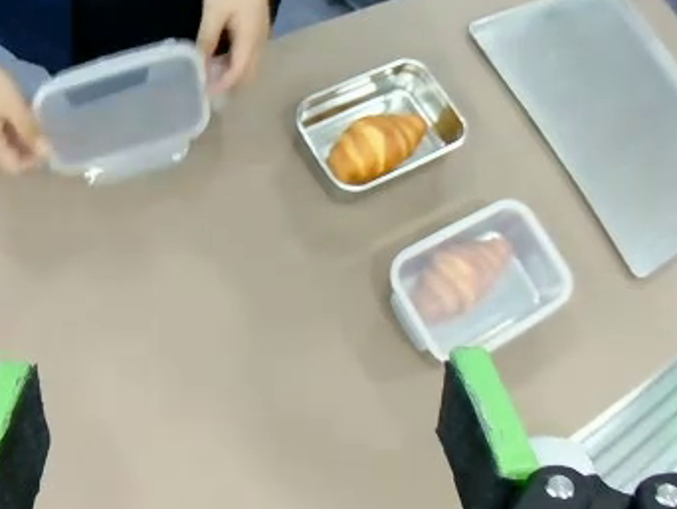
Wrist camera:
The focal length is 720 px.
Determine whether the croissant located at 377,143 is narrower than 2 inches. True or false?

False.

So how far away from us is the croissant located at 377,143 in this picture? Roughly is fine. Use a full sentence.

Along the camera's viewing axis, the croissant located at 377,143 is 31 inches out.

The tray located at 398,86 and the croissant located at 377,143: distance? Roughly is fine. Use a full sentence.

The segment joining the tray located at 398,86 and the croissant located at 377,143 has a length of 5 inches.

